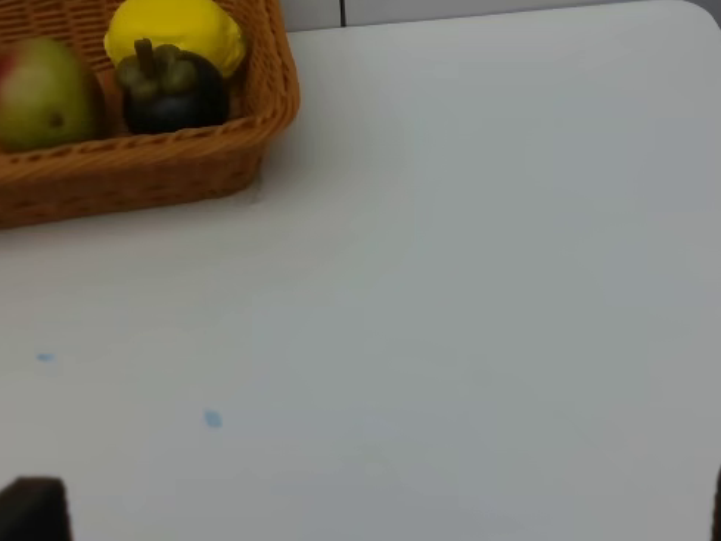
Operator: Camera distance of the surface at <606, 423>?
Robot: That's 0.426 m.
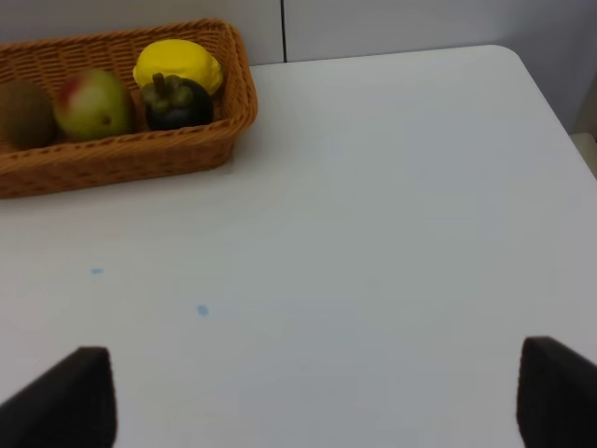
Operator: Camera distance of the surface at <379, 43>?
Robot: That's 0.663 m.
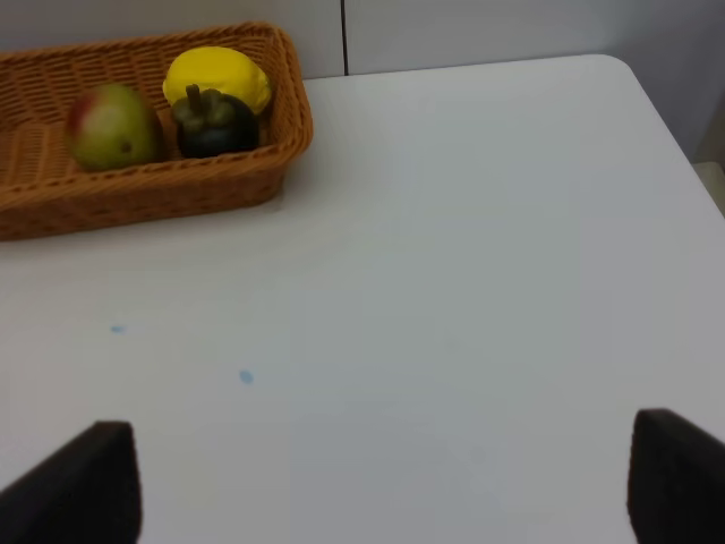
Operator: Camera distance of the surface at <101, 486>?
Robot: That's 0.104 m.
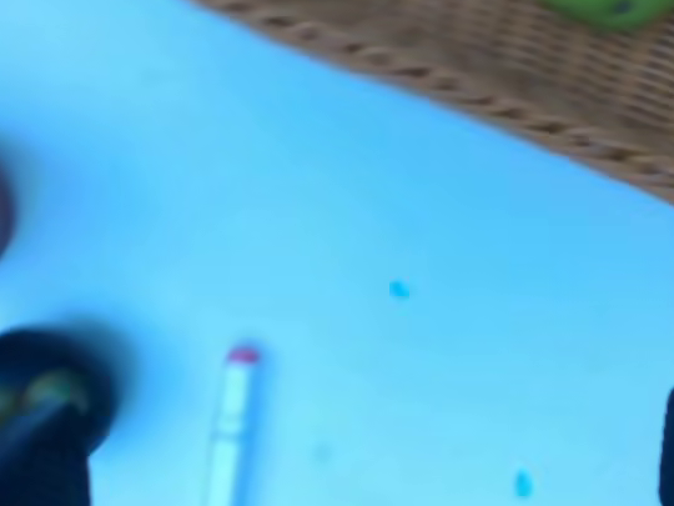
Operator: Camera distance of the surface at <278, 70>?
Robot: That's 0.347 m.
